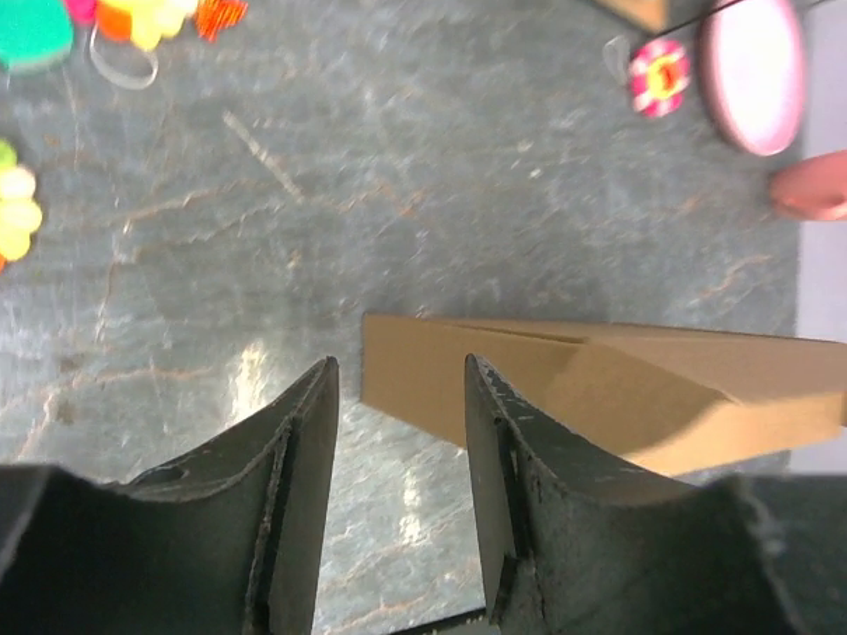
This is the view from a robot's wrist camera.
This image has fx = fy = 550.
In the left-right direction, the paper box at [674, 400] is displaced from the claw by 8.9 cm to the right.
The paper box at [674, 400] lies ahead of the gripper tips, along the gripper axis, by 0.7 cm.
